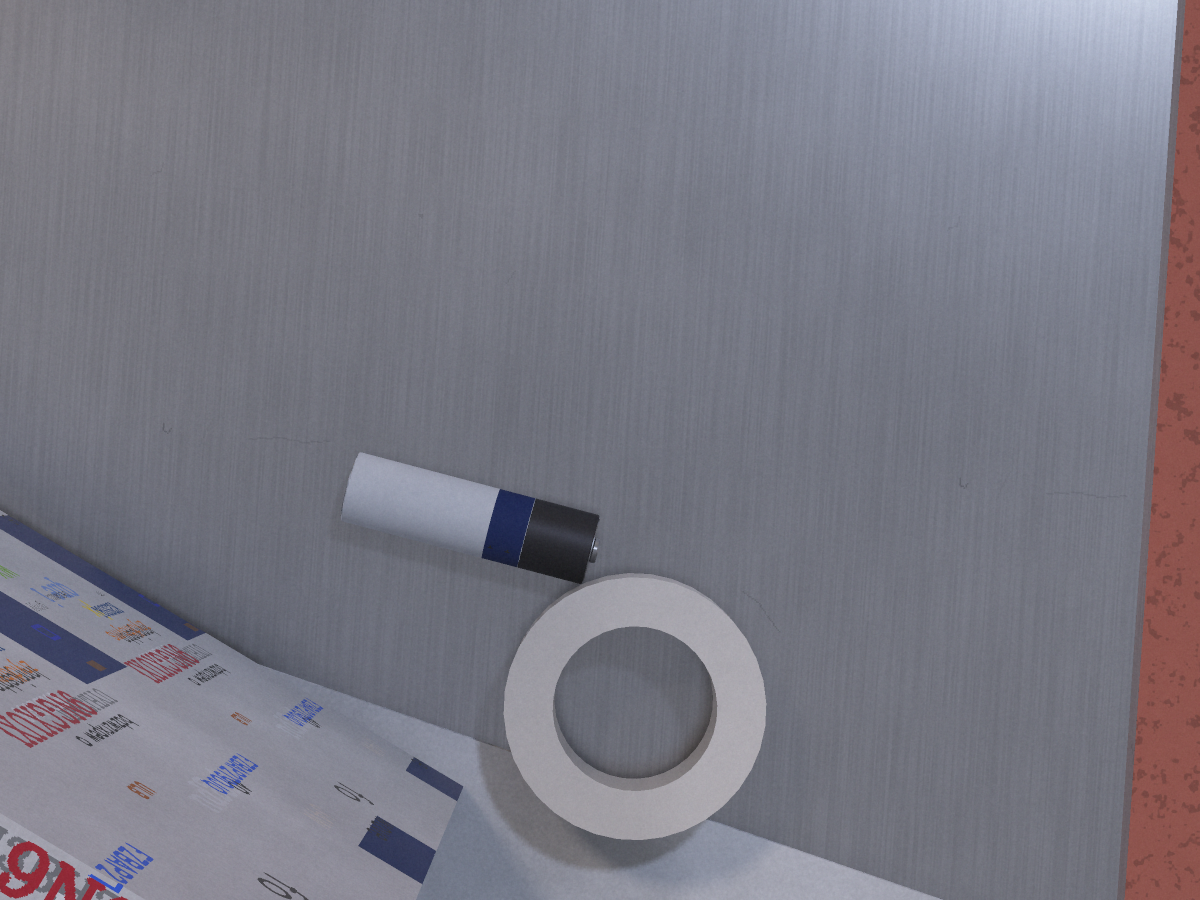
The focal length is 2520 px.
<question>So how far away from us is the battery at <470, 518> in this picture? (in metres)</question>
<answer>0.496 meters</answer>
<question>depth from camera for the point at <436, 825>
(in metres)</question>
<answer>0.447 meters</answer>
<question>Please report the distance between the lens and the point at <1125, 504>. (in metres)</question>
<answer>0.511 meters</answer>
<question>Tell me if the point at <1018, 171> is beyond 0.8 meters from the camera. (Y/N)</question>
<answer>N</answer>
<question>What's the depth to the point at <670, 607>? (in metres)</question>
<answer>0.489 meters</answer>
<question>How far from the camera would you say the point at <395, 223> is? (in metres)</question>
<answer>0.511 meters</answer>
